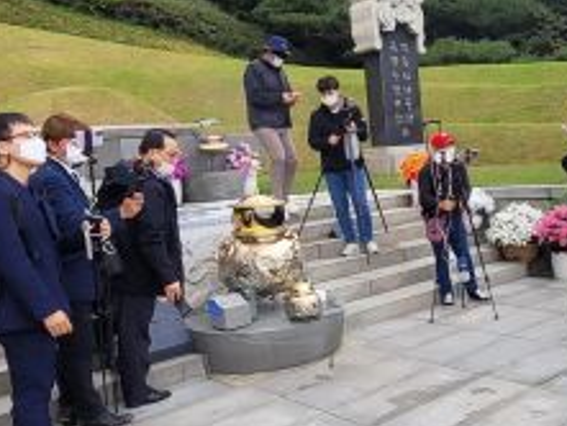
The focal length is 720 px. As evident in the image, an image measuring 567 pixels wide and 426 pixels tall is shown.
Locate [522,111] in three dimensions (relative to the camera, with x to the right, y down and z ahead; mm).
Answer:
(6738, -2837, 19347)

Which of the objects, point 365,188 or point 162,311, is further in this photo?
point 365,188

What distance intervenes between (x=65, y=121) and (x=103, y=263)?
37.1 inches

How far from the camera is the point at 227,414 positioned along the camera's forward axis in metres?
4.92

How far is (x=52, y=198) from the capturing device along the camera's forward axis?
184 inches

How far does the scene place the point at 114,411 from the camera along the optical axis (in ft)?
16.9

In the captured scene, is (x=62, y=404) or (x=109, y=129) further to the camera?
(x=109, y=129)

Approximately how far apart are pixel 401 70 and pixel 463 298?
716 centimetres

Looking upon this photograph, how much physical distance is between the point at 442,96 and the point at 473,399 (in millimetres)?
17003

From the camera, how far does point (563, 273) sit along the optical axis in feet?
26.5

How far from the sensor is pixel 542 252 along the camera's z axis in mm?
8448

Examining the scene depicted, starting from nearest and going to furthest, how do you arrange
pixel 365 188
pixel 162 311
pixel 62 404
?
pixel 62 404 → pixel 162 311 → pixel 365 188

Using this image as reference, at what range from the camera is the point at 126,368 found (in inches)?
206

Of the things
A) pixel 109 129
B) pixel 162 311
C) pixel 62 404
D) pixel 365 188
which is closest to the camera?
pixel 62 404

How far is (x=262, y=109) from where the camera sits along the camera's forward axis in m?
8.95

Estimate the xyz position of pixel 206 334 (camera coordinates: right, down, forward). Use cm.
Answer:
(-56, 99, 589)

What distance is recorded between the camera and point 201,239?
7.44 meters

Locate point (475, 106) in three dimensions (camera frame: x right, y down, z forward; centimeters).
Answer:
(555, -301, 1988)

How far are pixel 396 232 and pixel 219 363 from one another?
12.9 ft

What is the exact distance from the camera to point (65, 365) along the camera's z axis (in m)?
4.88

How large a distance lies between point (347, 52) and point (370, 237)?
2475 centimetres

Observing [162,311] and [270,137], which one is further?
[270,137]

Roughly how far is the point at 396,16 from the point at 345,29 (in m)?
19.0
